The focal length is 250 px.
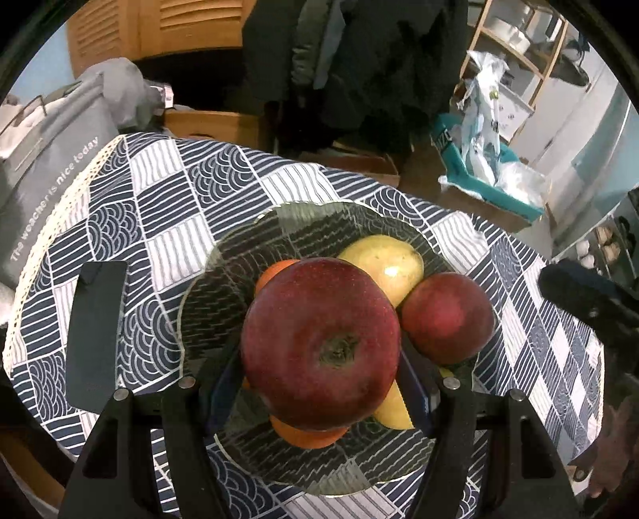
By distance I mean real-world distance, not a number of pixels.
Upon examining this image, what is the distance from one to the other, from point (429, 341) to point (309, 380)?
0.12 m

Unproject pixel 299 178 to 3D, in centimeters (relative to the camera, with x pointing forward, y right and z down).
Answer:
(26.1, -2.1, -10.1)

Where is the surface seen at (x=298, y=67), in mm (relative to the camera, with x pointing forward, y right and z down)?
(365, -38, -401)

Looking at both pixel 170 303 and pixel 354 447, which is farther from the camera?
pixel 170 303

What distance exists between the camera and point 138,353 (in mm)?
168

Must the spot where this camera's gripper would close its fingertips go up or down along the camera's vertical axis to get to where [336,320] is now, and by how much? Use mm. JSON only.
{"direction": "up", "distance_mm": 18}

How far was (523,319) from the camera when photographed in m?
0.26

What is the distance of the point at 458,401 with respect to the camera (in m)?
0.06

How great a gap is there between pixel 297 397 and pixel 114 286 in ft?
0.76

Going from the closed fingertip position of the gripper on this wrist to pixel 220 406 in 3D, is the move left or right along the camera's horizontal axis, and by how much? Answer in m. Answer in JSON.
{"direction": "left", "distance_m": 0.034}

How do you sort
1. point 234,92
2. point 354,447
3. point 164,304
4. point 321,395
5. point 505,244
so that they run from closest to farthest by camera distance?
point 321,395
point 354,447
point 164,304
point 505,244
point 234,92

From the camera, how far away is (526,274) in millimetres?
287

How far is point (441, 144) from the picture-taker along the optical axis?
46.9cm

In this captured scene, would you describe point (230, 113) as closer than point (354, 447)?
No

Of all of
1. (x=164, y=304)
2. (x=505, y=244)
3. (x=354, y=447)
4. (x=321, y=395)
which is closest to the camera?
(x=321, y=395)

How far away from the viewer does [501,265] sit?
0.906 ft

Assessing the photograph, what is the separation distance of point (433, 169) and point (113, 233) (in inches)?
24.18

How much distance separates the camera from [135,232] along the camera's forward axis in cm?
21.8

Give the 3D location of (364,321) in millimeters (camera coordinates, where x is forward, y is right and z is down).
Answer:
(81, 16, 18)

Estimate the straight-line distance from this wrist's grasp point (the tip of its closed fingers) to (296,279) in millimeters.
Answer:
55

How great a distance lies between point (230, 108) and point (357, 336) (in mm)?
753

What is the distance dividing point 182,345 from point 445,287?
0.698ft

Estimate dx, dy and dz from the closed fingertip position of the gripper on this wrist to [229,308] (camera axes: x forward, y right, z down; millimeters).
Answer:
(81, -81, 1)

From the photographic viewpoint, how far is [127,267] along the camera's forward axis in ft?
0.65

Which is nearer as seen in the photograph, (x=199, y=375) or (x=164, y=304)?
(x=199, y=375)

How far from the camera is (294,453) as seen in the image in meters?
0.16

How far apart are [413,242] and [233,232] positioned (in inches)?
6.74
